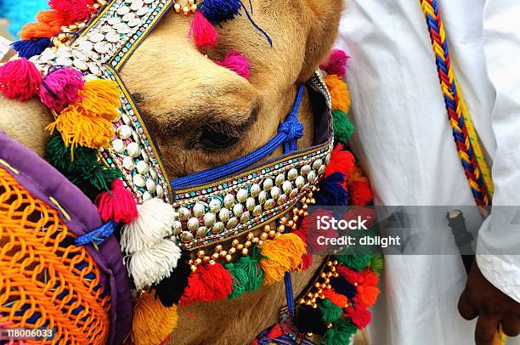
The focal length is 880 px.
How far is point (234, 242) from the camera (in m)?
1.008
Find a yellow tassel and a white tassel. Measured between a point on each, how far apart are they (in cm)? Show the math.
Yellow tassel: pixel (82, 128), depth ≈ 84.2 cm
White tassel: pixel (148, 226), depth ≈ 85.3 cm
Gap in the image plane ≈ 11.2 cm
Depth gap = 85.3 - 84.2 = 1.1 cm
Distance = √(gap in the image plane² + depth gap²) = √(11.2² + 1.1²) = 11.3 cm
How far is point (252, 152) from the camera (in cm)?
99.1
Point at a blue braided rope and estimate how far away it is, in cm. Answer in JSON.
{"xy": [252, 157], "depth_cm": 98.5}
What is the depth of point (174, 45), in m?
0.956
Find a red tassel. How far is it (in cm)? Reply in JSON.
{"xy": [207, 285], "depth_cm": 97.6}
